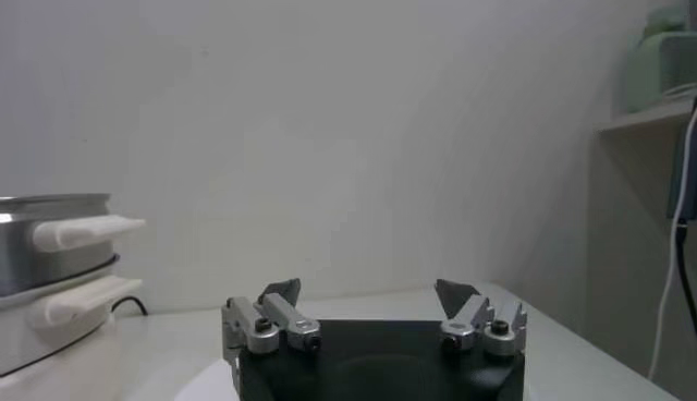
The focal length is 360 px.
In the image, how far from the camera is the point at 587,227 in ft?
2.21

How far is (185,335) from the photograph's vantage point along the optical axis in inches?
21.43

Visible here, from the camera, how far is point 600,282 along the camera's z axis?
2.249 ft

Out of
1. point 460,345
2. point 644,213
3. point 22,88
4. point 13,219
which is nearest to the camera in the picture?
point 460,345

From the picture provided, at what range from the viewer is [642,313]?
69.4 cm

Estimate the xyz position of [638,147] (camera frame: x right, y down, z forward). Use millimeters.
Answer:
(540, -103, 666)

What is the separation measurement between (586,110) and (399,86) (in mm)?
353

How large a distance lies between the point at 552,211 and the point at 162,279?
2.419 feet

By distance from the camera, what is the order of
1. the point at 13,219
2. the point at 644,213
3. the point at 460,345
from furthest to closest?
the point at 644,213
the point at 13,219
the point at 460,345

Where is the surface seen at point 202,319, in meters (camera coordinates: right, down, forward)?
(-0.255, 0.199, 0.602)

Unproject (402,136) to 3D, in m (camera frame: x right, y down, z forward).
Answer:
(0.090, -0.118, 0.647)

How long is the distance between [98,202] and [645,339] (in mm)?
940

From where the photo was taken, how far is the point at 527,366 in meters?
0.39

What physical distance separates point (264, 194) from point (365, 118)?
229 mm

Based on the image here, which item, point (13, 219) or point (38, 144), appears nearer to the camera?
point (13, 219)

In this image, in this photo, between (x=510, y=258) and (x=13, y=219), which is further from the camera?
(x=510, y=258)

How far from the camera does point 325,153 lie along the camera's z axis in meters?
0.64

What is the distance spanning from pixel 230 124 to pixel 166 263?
27.9 cm

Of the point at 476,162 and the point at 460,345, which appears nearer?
the point at 460,345

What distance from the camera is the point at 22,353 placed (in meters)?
0.27

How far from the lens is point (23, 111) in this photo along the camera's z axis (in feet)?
2.04

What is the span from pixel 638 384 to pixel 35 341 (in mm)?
528

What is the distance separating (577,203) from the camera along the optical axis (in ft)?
2.20
